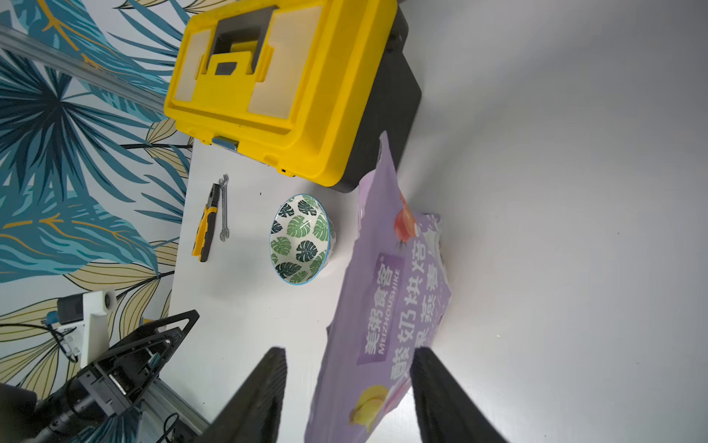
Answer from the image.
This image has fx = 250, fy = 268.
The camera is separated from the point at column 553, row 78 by 10.2 inches.
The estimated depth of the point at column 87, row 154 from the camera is 24.0 inches.
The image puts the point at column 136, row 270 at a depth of 26.8 inches.
